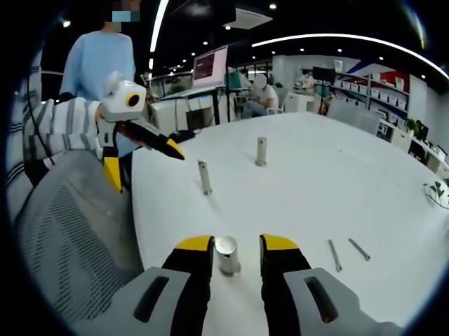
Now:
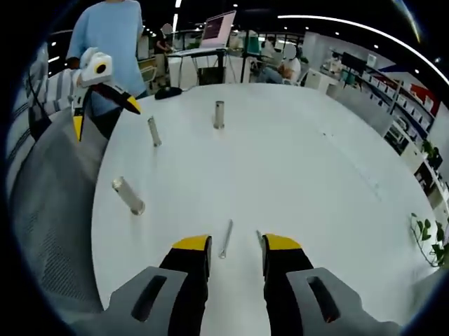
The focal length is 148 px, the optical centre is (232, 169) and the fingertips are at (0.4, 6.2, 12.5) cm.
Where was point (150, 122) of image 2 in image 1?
[202, 167]
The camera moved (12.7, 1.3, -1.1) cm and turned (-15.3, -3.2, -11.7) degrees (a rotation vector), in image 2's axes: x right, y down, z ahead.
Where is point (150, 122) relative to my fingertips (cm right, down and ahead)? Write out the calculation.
Same point in image 1: (202, 167)
Lens distortion: too large to triangulate
Depth by eye ≈ 23.8 cm
Right of the camera ≈ -15.5 cm
Down from the camera ≈ -8.9 cm
From the fingertips = (right, down, depth) − fingertips = (-15.5, -8.9, 23.8) − (0.4, 6.2, 12.5) = (-15.9, -15.1, 11.3) cm
Would closing now pinch that exact spot? no
